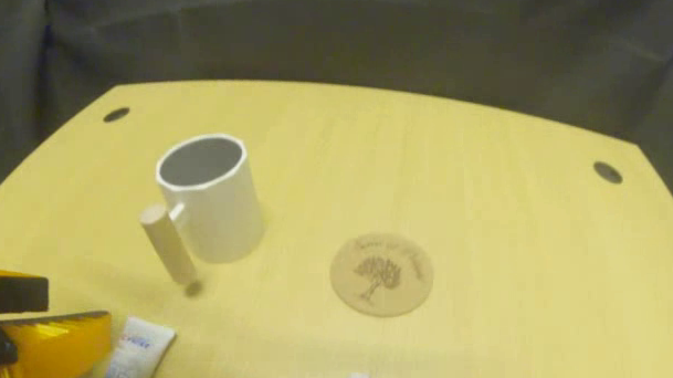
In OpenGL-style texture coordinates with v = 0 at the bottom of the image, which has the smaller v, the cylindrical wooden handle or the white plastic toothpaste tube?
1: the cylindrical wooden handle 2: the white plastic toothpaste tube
2

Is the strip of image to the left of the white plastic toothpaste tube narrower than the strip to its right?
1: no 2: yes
2

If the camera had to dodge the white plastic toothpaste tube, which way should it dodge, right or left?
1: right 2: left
1

